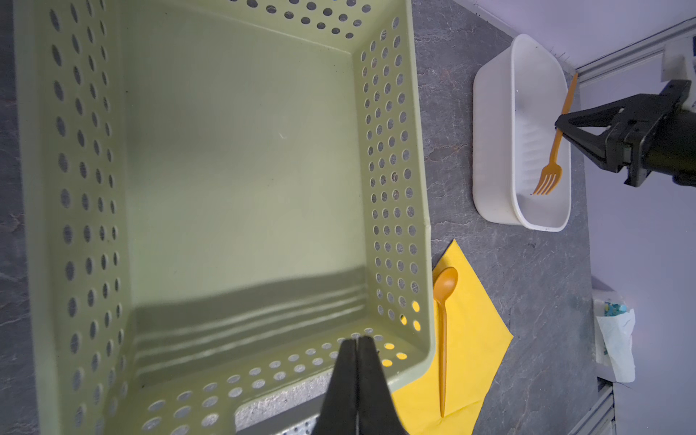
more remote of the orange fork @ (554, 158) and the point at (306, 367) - The orange fork @ (554, 158).
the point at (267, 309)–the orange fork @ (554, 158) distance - 412 mm.
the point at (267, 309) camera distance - 212 mm.
